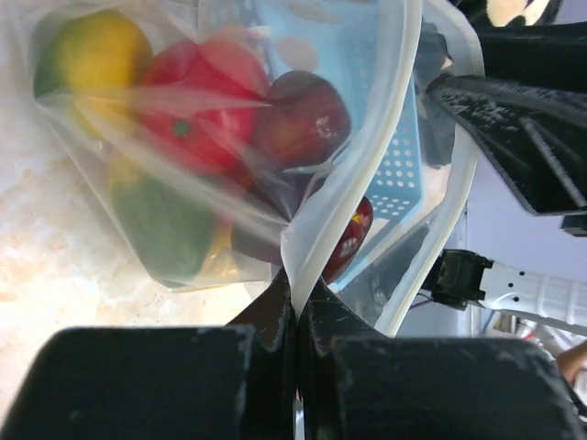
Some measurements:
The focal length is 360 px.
Q: How far is the point at (x=500, y=295) from where the picture was taken?
(a) 488 millimetres
(b) 1054 millimetres
A: a
Q: Tell me how far into the scene the point at (x=261, y=416) sits, measured from the camera.
(a) 22 millimetres
(b) 34 millimetres
(c) 52 millimetres
A: c
Q: How far is the point at (x=32, y=75) from where the picture was taken?
(a) 441 millimetres
(b) 226 millimetres
A: b
Q: What's the range from the camera to the point at (x=77, y=113)?
(a) 1137 millimetres
(b) 379 millimetres
(c) 219 millimetres
(d) 656 millimetres
A: c
Q: Could you work out the distance between the point at (x=53, y=289) and the point at (x=122, y=271)?
(a) 48 millimetres
(b) 76 millimetres
(c) 121 millimetres
A: a
Q: What distance separates the point at (x=513, y=177) from the camera?
(a) 77 millimetres
(b) 154 millimetres
A: b
